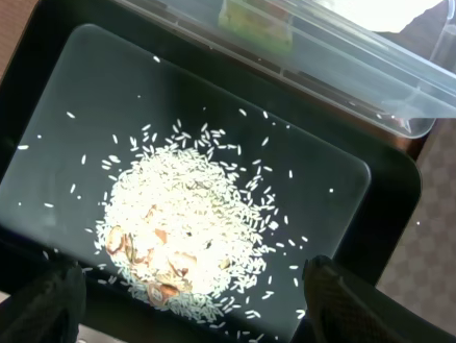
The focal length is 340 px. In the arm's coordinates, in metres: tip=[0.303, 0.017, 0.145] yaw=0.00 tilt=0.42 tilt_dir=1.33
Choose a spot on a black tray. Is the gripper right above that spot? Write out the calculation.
Black tray: pixel (2, 263)
Going straight down, the gripper lands at: (167, 194)
Offset right in the picture ~ -0.111 m
Offset up in the picture ~ -0.045 m
Picture right, in the arm's axes = (cos(yaw), sin(yaw)) = (cos(0.00), sin(0.00)) = (1.000, 0.000)
Picture up, in the arm's axes = (-sin(yaw), cos(yaw)) = (0.000, 1.000)
Move = offset right * picture right + offset up * picture up = -0.111 * (1.000, 0.000) + (-0.045) * (0.000, 1.000) = (-0.111, -0.045) m
Target = tip + move = (0.303, 0.017) + (-0.111, -0.045) = (0.192, -0.028) m
Length of the move = sqrt((-0.111)**2 + (-0.045)**2) = 0.120 m
Lined up (within 0.02 m)? 0.120 >= 0.02, so no
